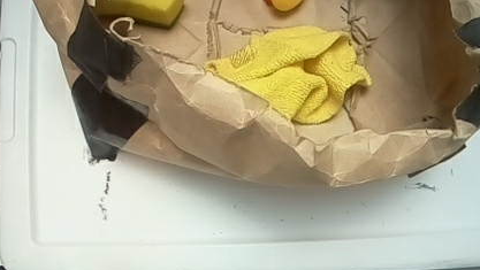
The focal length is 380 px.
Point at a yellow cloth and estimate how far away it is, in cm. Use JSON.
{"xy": [303, 68], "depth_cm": 26.1}
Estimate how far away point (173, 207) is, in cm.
27.1
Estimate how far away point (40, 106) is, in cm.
27.5
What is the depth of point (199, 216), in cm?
27.1
